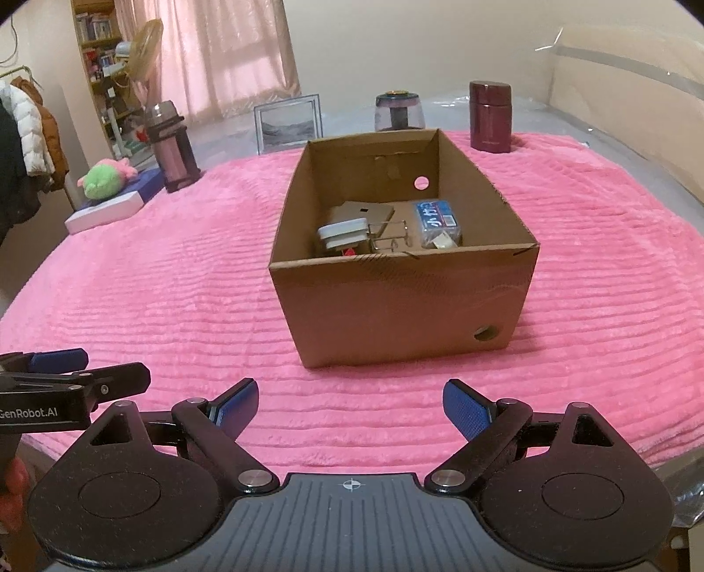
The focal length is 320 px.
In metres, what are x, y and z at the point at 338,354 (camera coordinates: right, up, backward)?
(-0.011, -0.048, -0.307)

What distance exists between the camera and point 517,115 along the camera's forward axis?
3.461 ft

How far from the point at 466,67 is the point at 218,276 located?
1.435 metres

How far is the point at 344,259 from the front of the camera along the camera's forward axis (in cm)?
23.1

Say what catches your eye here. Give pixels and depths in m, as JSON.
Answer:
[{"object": "cardboard box", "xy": [403, 281], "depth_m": 0.245}, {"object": "pink blanket", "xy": [175, 281], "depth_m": 0.490}]

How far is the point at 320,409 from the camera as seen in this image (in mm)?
289

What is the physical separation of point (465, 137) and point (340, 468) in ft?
2.869

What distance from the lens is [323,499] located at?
52mm

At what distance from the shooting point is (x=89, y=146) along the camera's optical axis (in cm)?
142.4

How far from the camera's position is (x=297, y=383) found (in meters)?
0.312

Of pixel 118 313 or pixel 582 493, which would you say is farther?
pixel 118 313

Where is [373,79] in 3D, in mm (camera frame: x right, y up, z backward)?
(107, 1003, -1231)

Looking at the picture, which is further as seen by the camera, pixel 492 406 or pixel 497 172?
pixel 497 172

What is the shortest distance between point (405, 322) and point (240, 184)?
62.8 centimetres

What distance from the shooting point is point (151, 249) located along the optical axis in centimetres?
59.7

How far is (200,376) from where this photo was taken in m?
0.335

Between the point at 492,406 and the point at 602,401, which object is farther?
the point at 602,401

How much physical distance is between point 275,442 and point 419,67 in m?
1.536
